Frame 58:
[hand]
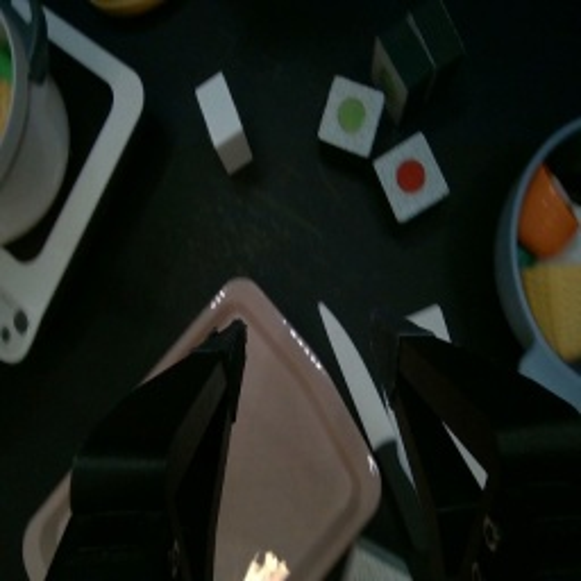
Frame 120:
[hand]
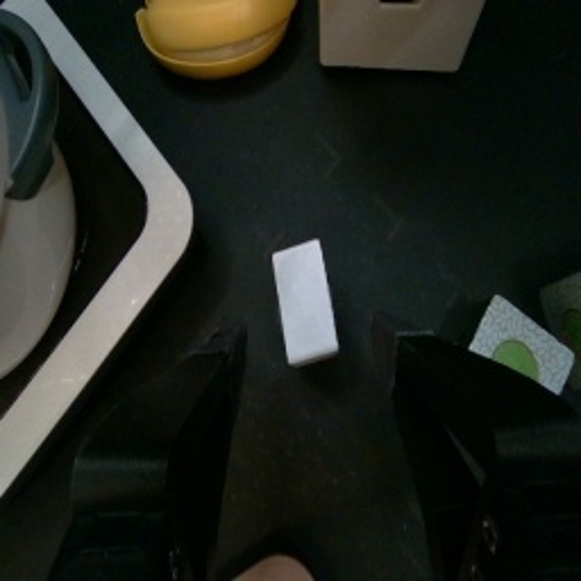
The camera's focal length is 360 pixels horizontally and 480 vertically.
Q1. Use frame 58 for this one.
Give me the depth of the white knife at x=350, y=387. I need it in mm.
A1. Close to 241 mm.

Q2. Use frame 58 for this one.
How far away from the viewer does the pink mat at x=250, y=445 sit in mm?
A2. The depth is 247 mm.

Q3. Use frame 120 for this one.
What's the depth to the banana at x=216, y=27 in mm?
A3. About 188 mm from the camera.

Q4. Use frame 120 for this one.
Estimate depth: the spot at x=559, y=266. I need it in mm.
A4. 173 mm.

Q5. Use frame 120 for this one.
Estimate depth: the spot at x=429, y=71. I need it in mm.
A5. It's 198 mm away.

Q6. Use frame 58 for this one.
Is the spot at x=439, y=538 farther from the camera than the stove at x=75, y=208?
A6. no

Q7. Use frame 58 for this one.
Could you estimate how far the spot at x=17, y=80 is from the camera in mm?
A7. Roughly 197 mm.

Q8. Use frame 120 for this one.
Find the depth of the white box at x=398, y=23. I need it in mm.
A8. About 177 mm.

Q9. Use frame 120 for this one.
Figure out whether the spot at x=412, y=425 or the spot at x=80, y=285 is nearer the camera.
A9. The spot at x=412, y=425 is nearer the lens.

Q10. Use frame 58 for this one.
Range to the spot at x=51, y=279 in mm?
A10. The depth is 243 mm.

